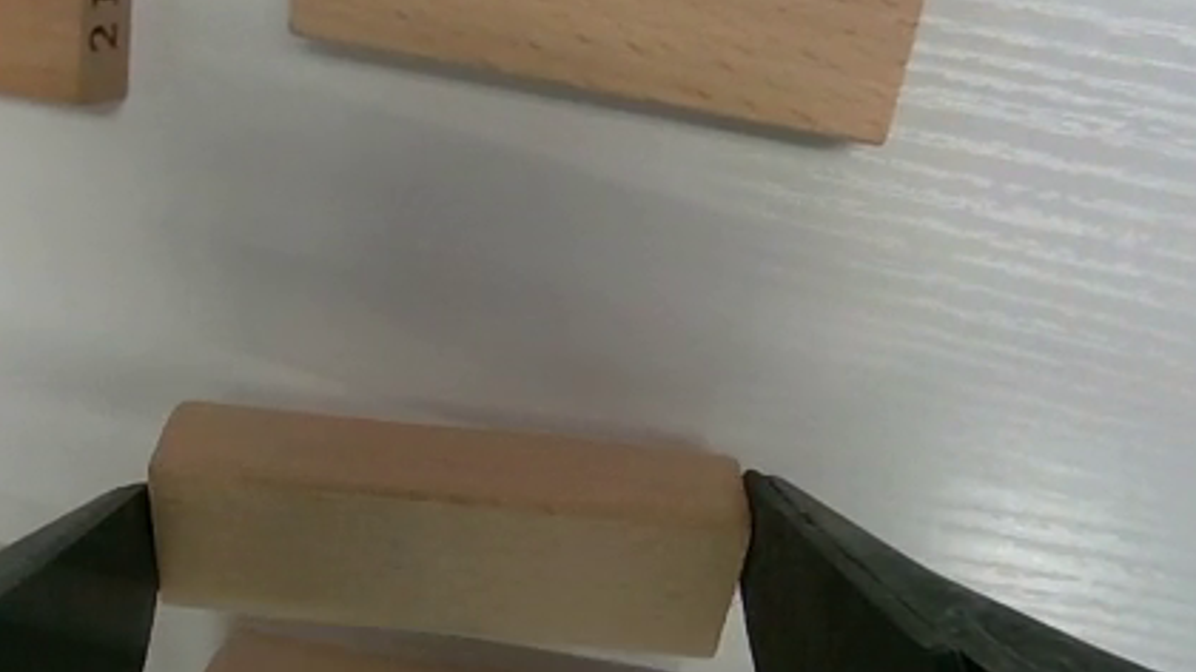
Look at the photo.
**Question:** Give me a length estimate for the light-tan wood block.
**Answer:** Around 75 mm.

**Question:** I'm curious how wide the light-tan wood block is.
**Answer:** Around 27 mm.

